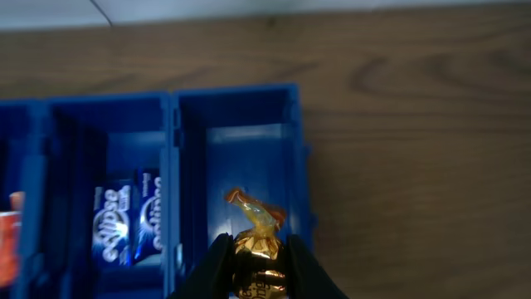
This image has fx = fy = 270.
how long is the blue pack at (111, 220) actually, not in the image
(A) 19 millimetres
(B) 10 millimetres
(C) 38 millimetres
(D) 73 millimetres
D
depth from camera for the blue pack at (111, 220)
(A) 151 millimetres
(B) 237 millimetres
B
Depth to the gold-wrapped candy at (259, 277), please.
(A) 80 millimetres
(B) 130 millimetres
A
